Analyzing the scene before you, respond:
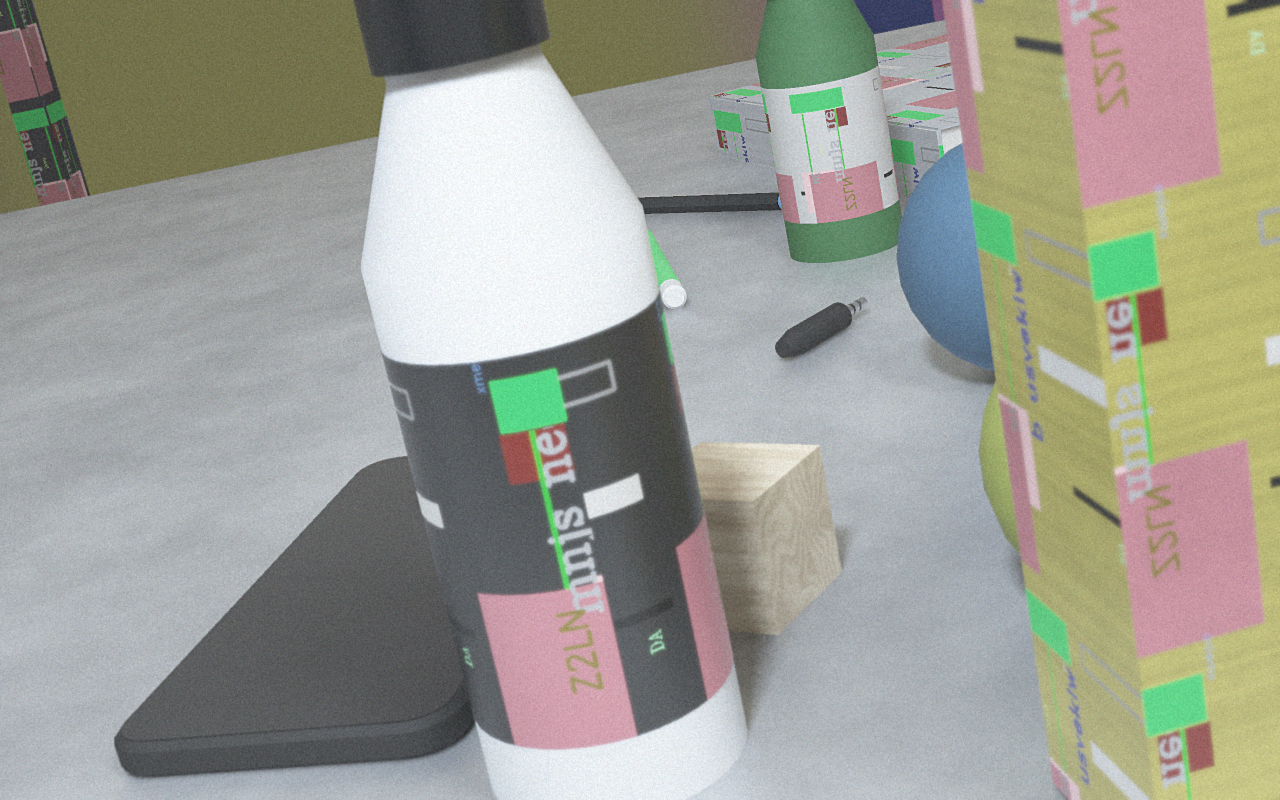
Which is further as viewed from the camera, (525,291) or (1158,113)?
(525,291)

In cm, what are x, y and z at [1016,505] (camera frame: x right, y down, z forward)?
(5.8, 1.6, 27.0)

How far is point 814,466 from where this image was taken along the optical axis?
14.57 inches

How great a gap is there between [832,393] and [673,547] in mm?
208

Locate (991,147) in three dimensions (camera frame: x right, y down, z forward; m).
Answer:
(0.049, -0.035, 0.243)

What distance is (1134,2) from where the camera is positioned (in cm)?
21.2

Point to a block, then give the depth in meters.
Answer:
[767, 530], 0.354 meters

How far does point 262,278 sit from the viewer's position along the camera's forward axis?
0.815 meters

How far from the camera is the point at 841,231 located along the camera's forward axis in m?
0.631

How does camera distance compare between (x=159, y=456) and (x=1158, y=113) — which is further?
(x=159, y=456)

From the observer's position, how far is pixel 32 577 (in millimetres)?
482

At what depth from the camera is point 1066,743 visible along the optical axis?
0.900 feet

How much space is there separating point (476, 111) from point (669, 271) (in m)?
0.364

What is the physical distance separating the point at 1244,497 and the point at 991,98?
0.064m

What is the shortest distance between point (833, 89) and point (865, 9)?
2857 millimetres

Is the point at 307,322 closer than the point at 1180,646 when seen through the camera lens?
No

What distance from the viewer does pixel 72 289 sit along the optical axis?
0.884m

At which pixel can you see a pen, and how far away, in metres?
(666, 277), 0.627 metres

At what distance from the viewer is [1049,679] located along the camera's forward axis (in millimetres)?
275
